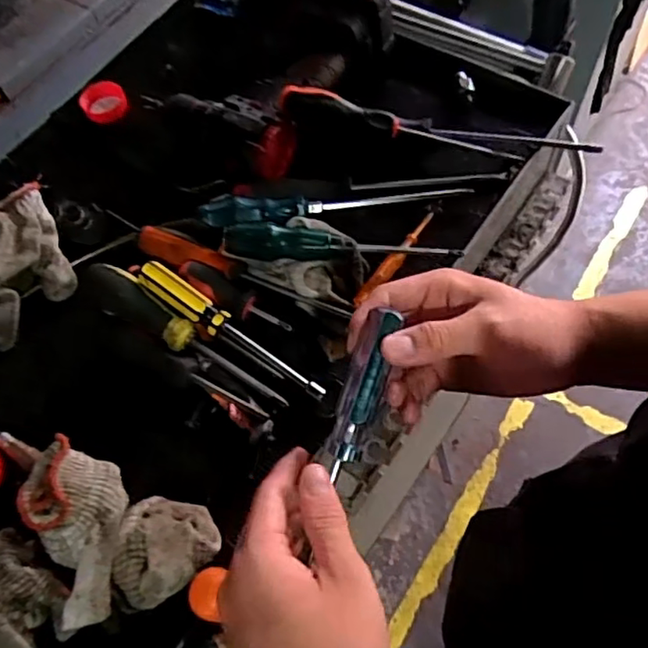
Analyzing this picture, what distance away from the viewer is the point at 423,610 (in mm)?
1284

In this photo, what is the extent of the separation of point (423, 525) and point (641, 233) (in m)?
1.01

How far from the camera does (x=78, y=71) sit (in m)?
2.06

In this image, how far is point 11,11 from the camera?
6.499 feet

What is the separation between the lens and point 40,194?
58.9 centimetres

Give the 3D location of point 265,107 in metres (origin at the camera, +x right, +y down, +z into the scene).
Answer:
(-0.054, -0.203, 0.574)

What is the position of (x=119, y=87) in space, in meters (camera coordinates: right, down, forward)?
(-0.218, -0.252, 0.655)

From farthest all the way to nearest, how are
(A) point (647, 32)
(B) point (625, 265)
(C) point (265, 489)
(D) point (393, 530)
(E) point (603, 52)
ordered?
(A) point (647, 32) → (B) point (625, 265) → (D) point (393, 530) → (E) point (603, 52) → (C) point (265, 489)

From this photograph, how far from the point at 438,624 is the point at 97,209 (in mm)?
1094

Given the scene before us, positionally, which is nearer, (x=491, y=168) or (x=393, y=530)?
(x=491, y=168)

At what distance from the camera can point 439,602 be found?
1.29m

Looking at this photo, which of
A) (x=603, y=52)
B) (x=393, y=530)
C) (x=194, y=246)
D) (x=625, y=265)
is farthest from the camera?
(x=625, y=265)

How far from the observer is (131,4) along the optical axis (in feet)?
6.86

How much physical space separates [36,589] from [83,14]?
2.15 metres

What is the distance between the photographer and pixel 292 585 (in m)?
0.28

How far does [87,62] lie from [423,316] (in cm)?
209.1

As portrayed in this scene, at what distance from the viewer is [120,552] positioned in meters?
0.42

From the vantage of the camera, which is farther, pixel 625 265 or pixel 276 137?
pixel 625 265

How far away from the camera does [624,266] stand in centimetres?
164.5

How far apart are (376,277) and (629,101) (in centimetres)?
182.9

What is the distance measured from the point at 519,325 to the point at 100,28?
215.5cm

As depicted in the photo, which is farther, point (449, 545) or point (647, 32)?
point (647, 32)

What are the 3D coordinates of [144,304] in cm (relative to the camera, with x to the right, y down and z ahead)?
(-14.6, -1.6, 49.6)
